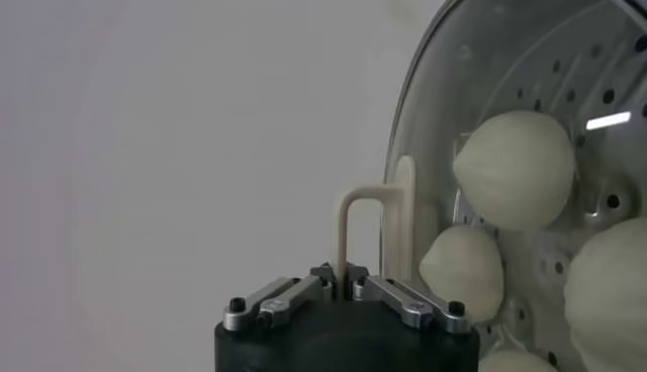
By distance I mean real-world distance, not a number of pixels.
Distance between the point at (17, 272) and the point at (179, 19) please
About 47.2 cm
Has the point at (180, 98) got more than 20 cm of space between it and the camera? (Y/N)
Y
Range to the point at (17, 272)?
About 51.4 cm
Along the viewing direction, how far away is the point at (356, 180)?
About 52.5 cm
distance from camera to the point at (179, 19)?
About 53.8 cm
Along the viewing direction, how far away is the point at (123, 270)?
About 51.5 cm
